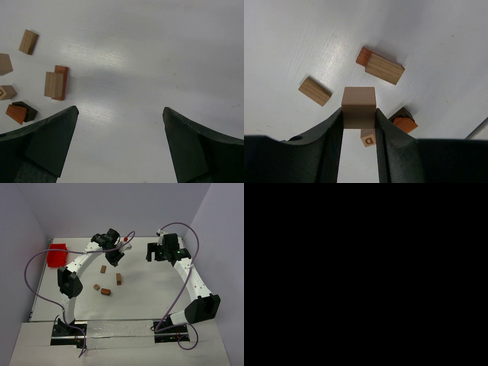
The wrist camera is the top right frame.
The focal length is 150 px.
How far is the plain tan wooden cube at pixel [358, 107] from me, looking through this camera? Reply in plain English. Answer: It's about 131 mm away.
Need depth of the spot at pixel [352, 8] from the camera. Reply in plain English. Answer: Roughly 249 mm from the viewpoint.
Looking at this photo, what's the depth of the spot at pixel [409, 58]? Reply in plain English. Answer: It's 284 mm away.
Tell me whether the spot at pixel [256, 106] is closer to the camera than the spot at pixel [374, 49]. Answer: nope
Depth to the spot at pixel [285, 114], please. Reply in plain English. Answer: Around 335 mm.
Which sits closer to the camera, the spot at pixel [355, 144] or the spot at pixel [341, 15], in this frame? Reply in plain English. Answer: The spot at pixel [341, 15] is the nearer one.
